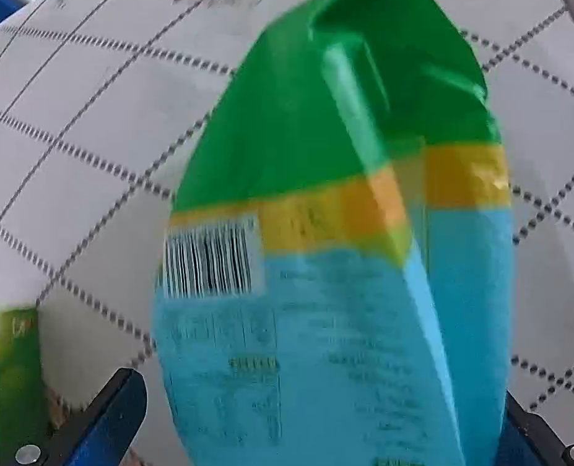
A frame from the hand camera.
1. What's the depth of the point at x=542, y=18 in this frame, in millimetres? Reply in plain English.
Relative to the camera, the point at x=542, y=18 sits at a depth of 122mm.
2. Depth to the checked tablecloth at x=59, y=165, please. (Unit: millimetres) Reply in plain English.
The z-distance from the camera to the checked tablecloth at x=59, y=165 is 156mm.
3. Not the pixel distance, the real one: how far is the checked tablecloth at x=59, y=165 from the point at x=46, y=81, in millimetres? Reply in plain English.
As the crow flies, the checked tablecloth at x=59, y=165 to the point at x=46, y=81 is 57mm.
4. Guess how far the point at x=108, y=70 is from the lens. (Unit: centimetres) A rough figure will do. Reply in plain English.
Measured from the camera, the point at x=108, y=70 is 16cm away.
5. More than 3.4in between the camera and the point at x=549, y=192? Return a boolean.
True
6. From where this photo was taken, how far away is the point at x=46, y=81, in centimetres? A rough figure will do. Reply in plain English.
Seen from the camera, the point at x=46, y=81 lies at a depth of 17cm.
